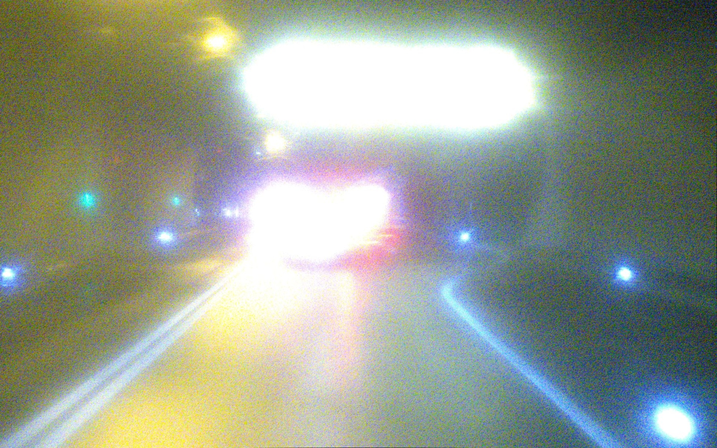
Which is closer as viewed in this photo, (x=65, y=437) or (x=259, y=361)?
(x=65, y=437)

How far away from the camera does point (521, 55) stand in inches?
1485

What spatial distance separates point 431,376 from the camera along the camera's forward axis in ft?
124

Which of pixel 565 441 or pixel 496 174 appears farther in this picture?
pixel 496 174

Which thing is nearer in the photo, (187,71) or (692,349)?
(692,349)

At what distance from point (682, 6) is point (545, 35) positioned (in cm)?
1709

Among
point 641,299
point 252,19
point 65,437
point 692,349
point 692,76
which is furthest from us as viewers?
point 252,19

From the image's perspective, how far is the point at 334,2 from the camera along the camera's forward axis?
3753 centimetres

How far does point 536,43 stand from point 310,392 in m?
12.2

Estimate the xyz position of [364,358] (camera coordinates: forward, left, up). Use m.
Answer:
(37.99, -0.24, -4.10)

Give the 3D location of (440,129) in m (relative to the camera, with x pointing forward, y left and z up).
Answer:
(38.03, -2.49, 2.65)

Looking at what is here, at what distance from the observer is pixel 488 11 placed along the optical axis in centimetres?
3762

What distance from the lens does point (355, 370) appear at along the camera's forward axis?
124 ft

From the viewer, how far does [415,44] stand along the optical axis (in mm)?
37781

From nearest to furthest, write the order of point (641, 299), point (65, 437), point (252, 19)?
point (65, 437), point (641, 299), point (252, 19)

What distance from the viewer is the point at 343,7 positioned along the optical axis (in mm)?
37563

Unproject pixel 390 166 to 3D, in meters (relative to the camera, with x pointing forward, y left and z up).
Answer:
(38.04, -1.03, 1.57)

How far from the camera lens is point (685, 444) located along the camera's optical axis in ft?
23.9

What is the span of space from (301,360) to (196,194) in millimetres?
5800

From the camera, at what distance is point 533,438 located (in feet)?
27.6

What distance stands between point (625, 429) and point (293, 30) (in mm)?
30367

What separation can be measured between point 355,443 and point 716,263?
17745 mm

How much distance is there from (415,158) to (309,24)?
16.4 feet
